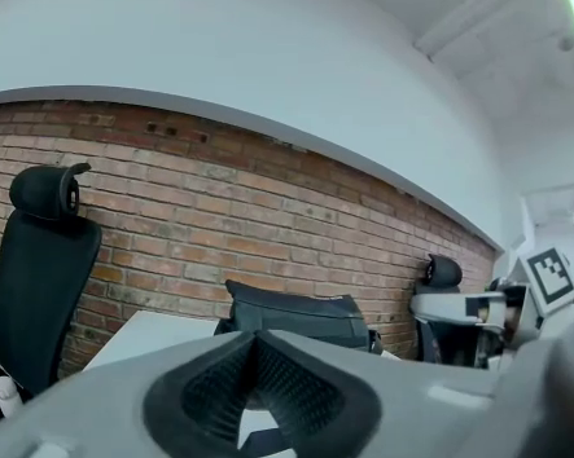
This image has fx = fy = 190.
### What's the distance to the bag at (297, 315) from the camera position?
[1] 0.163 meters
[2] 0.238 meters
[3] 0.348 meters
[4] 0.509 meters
3

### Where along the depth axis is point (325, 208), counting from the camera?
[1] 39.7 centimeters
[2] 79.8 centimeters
2

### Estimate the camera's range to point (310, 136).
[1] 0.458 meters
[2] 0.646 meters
2

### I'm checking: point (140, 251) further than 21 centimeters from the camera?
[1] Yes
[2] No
1

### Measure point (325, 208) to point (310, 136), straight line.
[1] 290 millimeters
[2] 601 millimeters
1

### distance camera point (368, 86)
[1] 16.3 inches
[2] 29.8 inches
2

